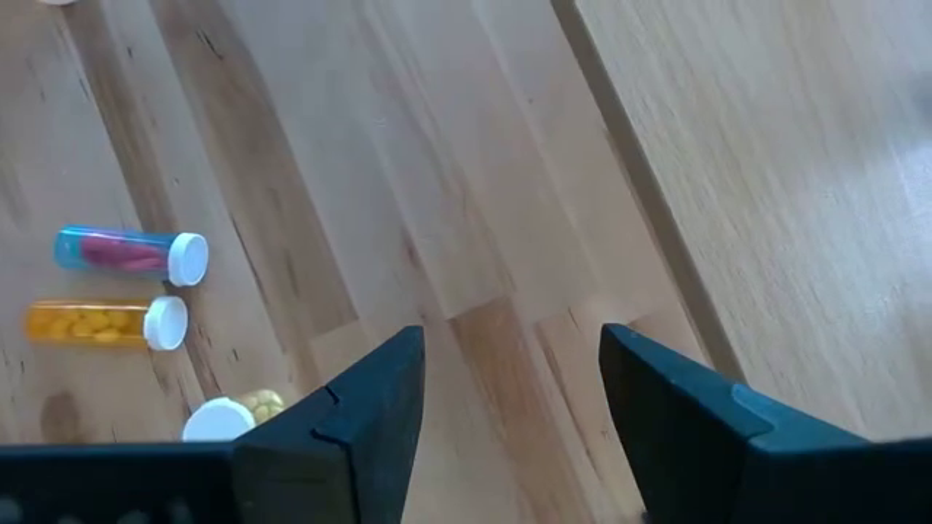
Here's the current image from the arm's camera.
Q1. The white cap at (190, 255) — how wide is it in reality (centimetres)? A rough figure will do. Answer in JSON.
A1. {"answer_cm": 2}

